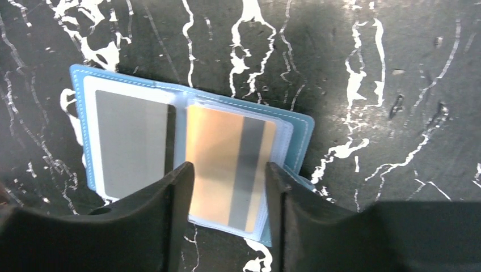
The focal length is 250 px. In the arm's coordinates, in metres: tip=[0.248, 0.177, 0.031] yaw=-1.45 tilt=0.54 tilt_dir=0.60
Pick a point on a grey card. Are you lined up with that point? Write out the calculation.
Grey card: pixel (130, 144)
Where the gripper would land: (231, 161)
Gap right in the picture ≈ -0.072 m
Gap up in the picture ≈ 0.005 m
Picture right, in the arm's axes = (cos(yaw), sin(yaw)) = (cos(-1.45), sin(-1.45)) = (0.121, -0.993)
Picture up, in the arm's axes = (-sin(yaw), cos(yaw)) = (0.993, 0.121)
Move = gap right × picture right + gap up × picture up = -0.072 × (0.121, -0.993) + 0.005 × (0.993, 0.121) = (-0.004, 0.072) m
Goal = tip + move = (0.248, 0.177) + (-0.004, 0.072) = (0.244, 0.249) m
Length of the move = √((-0.004)² + 0.072²) = 0.072 m
Lined up (within 0.02 m)? 0.072 ≥ 0.02, so no
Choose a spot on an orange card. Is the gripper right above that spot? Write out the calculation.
Orange card: pixel (218, 164)
Where the gripper would land: (231, 161)
Gap right in the picture ≈ -0.008 m
Gap up in the picture ≈ -0.003 m
Picture right, in the arm's axes = (cos(yaw), sin(yaw)) = (cos(-1.45), sin(-1.45)) = (0.121, -0.993)
Picture up, in the arm's axes = (-sin(yaw), cos(yaw)) = (0.993, 0.121)
Move = gap right × picture right + gap up × picture up = -0.008 × (0.121, -0.993) + (-0.003) × (0.993, 0.121) = (-0.004, 0.008) m
Goal = tip + move = (0.248, 0.177) + (-0.004, 0.008) = (0.244, 0.185) m
Length of the move = √((-0.004)² + 0.008²) = 0.009 m
Lined up (within 0.02 m)? 0.009 < 0.02, so yes
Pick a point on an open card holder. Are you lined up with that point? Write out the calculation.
Open card holder: pixel (79, 113)
Where the gripper would land: (231, 161)
Gap right in the picture ≈ -0.111 m
Gap up in the picture ≈ 0.024 m
Picture right, in the arm's axes = (cos(yaw), sin(yaw)) = (cos(-1.45), sin(-1.45)) = (0.121, -0.993)
Picture up, in the arm's axes = (-sin(yaw), cos(yaw)) = (0.993, 0.121)
Move = gap right × picture right + gap up × picture up = -0.111 × (0.121, -0.993) + 0.024 × (0.993, 0.121) = (0.010, 0.113) m
Goal = tip + move = (0.248, 0.177) + (0.010, 0.113) = (0.258, 0.290) m
Length of the move = √(0.010² + 0.113²) = 0.113 m
Lined up (within 0.02 m)? 0.113 ≥ 0.02, so no
